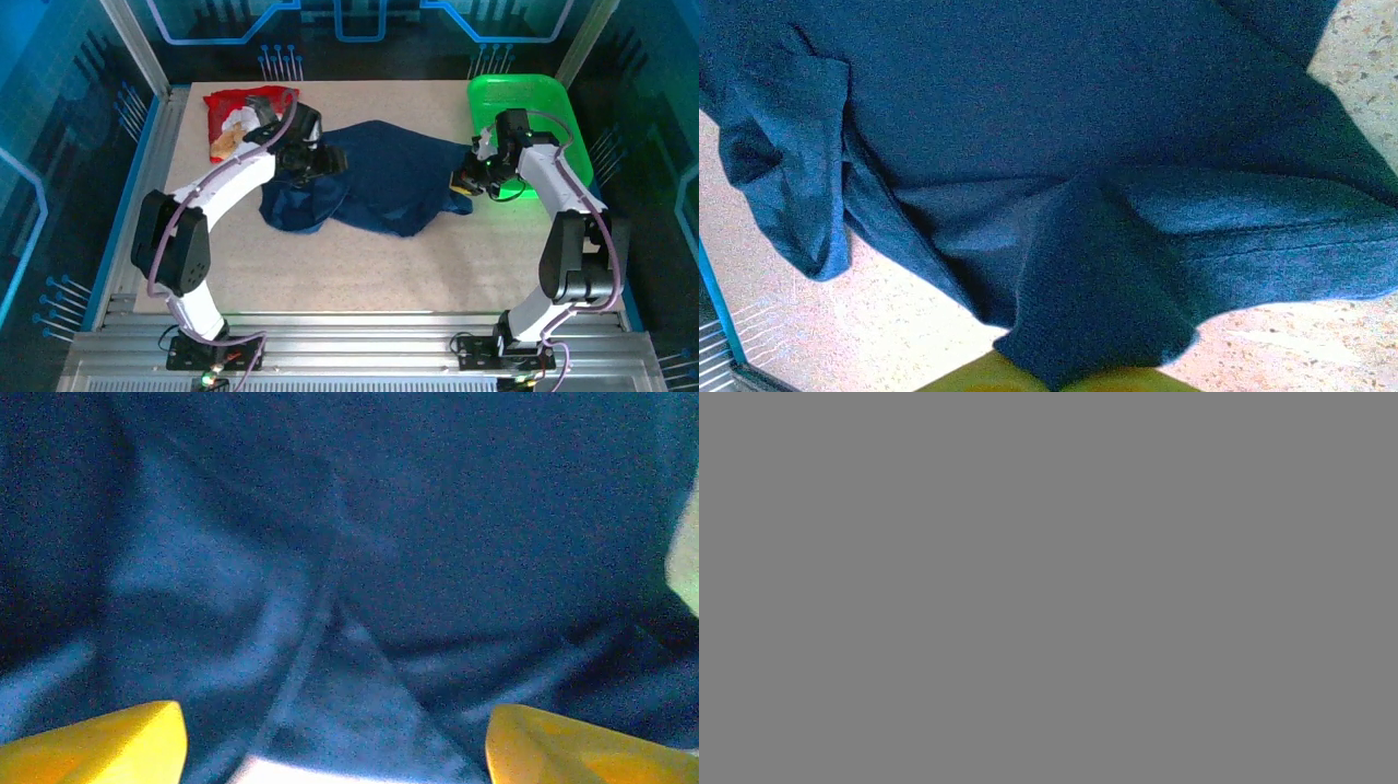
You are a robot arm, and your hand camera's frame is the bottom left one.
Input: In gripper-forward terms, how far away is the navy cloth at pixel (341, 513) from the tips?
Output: 13.7 centimetres.
